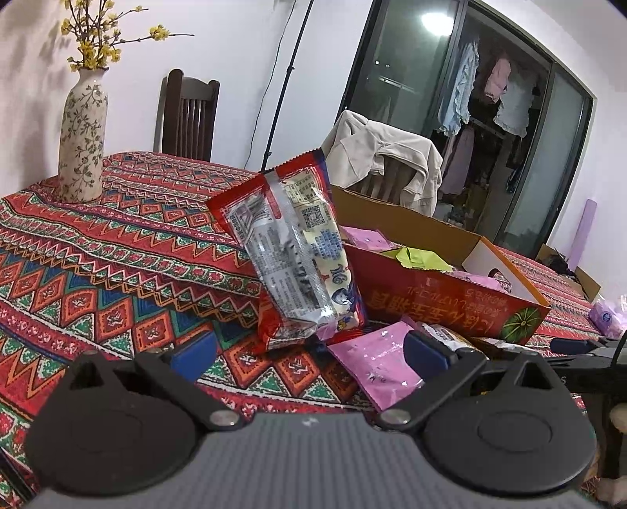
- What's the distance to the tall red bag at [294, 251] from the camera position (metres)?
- approximately 0.212 m
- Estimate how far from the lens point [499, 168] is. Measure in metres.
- approximately 3.328 m
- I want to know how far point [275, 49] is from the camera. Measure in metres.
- approximately 1.392 m
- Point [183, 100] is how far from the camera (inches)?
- approximately 29.5 in
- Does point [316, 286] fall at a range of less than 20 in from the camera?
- yep
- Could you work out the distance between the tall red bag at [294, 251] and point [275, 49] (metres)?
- approximately 1.721 m
